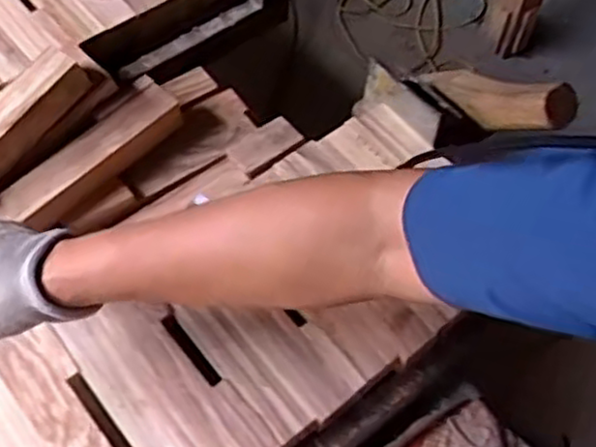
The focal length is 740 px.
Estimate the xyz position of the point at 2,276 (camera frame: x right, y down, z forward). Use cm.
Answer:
(-21.2, 3.8, 53.2)

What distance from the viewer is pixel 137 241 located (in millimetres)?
515

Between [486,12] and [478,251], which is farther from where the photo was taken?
[486,12]

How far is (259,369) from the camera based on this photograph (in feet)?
2.231

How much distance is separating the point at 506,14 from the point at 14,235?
162.8cm

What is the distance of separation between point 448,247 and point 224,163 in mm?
479

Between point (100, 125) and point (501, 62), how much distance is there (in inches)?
55.64

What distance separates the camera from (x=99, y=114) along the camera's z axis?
2.728 ft

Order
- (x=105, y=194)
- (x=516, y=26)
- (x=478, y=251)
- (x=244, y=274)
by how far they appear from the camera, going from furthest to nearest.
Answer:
(x=516, y=26), (x=105, y=194), (x=244, y=274), (x=478, y=251)

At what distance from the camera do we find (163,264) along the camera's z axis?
0.506 meters

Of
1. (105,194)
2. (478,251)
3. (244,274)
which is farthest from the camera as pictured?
(105,194)

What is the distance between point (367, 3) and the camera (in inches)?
79.87

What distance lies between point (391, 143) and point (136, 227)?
0.375m

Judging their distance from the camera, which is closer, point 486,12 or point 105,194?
point 105,194

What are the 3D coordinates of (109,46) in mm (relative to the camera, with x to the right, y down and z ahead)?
(-231, -217, 911)

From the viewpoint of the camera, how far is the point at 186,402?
66.7 centimetres

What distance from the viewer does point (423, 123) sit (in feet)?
2.620

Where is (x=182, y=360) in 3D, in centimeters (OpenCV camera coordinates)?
(-10.7, 12.7, 68.5)

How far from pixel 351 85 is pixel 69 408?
1.318 meters

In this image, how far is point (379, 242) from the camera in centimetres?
46.1

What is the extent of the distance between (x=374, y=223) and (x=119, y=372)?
13.18 inches

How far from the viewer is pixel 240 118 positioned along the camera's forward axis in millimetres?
891

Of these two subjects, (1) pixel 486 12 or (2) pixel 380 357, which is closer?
(2) pixel 380 357
